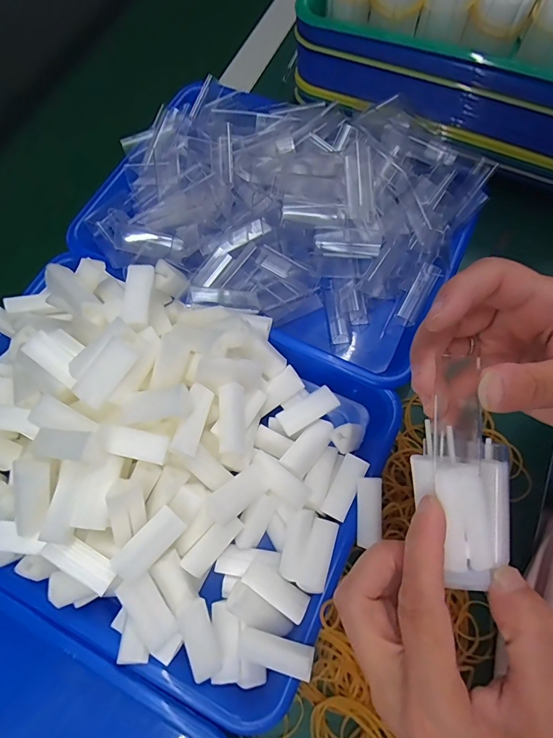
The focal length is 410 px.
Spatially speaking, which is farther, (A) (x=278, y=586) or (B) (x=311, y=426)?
(B) (x=311, y=426)

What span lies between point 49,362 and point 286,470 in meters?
0.17

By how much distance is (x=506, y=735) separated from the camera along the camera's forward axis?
0.16 metres

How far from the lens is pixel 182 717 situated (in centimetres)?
24.9

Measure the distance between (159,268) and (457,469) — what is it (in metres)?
0.23

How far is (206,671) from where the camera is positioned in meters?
0.25

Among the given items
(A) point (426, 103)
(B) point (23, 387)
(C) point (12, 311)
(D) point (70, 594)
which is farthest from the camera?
(A) point (426, 103)

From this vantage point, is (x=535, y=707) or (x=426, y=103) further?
(x=426, y=103)

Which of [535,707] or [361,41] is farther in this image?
[361,41]

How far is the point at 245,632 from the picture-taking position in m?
0.26

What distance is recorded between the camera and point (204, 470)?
27.4cm

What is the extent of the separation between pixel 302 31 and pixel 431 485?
395mm

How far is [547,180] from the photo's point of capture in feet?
1.24

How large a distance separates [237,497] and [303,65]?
15.46 inches

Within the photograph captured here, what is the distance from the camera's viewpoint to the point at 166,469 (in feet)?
0.88

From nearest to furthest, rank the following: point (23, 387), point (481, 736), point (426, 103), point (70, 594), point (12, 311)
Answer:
1. point (481, 736)
2. point (70, 594)
3. point (23, 387)
4. point (12, 311)
5. point (426, 103)

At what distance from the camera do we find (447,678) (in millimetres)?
153

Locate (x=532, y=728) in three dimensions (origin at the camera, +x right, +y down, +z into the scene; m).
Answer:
(0.096, 0.135, 0.154)

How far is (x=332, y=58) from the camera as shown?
0.36 meters

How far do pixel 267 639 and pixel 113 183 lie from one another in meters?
0.39

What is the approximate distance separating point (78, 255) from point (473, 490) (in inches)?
13.97

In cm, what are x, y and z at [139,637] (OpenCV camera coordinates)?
(-8.3, 16.2, 24.8)

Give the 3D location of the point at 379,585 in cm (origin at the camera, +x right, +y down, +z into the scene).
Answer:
(4.7, 9.8, 18.6)
